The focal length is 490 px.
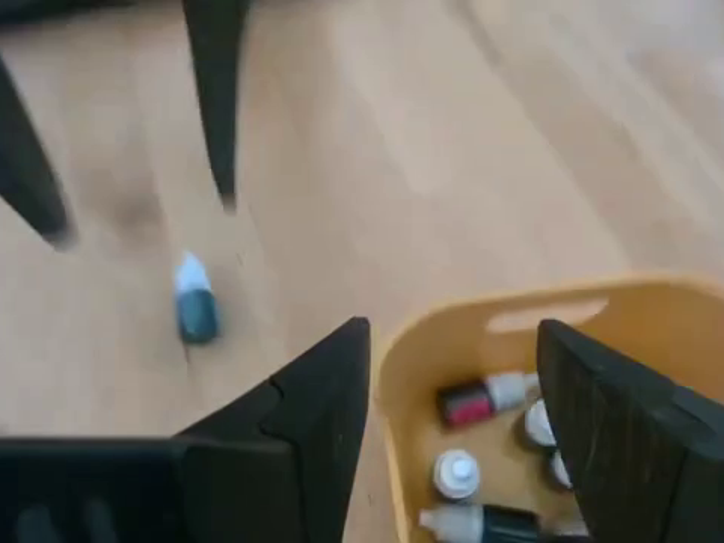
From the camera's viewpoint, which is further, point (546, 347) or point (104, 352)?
point (104, 352)

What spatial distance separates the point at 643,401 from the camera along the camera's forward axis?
68 millimetres

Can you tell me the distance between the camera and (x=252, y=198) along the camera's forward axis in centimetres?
29.6

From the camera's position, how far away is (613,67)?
1.103 ft

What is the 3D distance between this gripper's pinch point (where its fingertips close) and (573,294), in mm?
92

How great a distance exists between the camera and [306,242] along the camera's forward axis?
0.919 ft

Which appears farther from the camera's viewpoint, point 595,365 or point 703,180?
point 703,180

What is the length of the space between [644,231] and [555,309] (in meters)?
0.130

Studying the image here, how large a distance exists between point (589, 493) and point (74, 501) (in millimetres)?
78

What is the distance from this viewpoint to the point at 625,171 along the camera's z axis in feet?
0.959

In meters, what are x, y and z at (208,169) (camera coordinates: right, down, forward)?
(-0.093, -0.062, 0.309)

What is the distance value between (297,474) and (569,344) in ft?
0.187

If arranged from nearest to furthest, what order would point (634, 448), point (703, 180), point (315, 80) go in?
1. point (634, 448)
2. point (703, 180)
3. point (315, 80)

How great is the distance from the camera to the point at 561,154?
30.1 cm

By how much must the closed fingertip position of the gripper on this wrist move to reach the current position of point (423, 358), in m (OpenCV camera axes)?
(0.005, 0.016, 0.088)

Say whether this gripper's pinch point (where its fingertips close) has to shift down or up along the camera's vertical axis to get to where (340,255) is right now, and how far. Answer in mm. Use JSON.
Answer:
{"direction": "up", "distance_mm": 28}

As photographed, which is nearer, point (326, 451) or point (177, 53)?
point (326, 451)

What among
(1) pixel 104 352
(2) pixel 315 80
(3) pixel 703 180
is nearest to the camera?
(1) pixel 104 352

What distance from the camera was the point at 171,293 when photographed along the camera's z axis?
270 mm

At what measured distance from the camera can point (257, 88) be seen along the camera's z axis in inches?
13.40

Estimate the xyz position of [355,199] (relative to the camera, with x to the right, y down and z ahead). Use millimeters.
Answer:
(-3, -42, 292)

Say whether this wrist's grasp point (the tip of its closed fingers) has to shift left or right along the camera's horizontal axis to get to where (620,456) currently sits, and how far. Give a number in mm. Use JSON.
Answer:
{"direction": "right", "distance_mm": 20}

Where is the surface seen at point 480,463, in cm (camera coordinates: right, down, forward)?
(5.3, 8.7, 21.7)

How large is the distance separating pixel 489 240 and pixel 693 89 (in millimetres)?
199

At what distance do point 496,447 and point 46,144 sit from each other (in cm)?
32.3

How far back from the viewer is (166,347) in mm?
256

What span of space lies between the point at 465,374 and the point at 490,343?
2.6 centimetres
